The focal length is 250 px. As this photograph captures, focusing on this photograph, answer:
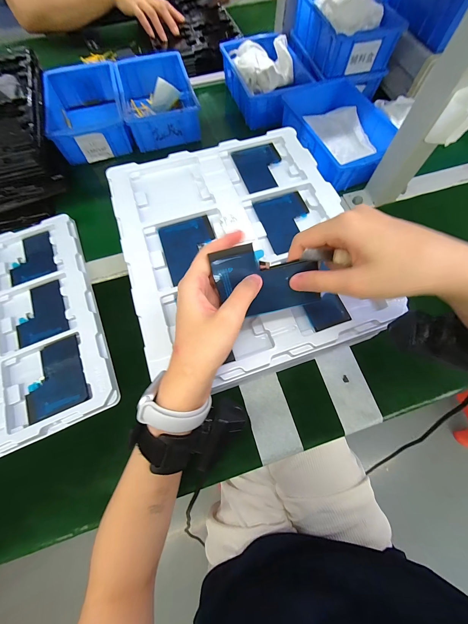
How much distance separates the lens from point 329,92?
479 millimetres

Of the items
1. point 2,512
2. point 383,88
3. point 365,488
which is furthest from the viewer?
point 383,88

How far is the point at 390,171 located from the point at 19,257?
599 millimetres

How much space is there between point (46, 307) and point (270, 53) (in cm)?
69.6

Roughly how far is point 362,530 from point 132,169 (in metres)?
0.66

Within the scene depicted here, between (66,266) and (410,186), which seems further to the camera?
(410,186)

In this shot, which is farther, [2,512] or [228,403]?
[2,512]

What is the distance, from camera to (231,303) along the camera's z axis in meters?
0.19

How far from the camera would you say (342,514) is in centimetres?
40.4

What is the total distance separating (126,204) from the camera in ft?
1.09

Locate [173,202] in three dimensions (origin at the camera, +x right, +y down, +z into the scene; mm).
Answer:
(-85, -152, 345)

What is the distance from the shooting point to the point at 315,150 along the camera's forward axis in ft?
1.38

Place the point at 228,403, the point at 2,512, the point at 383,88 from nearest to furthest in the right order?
the point at 228,403 → the point at 2,512 → the point at 383,88

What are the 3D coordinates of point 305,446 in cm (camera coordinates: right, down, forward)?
(8.6, 16.1, 29.8)

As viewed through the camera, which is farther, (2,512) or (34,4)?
(34,4)

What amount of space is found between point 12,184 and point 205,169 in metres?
0.33

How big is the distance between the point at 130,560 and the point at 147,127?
0.61m

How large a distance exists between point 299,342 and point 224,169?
0.875 ft

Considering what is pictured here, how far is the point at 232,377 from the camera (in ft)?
0.84

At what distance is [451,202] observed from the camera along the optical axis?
0.45 metres

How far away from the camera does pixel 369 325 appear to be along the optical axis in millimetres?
268

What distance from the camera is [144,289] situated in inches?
11.22

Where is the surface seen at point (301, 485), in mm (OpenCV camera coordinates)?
(115, 295, 424)
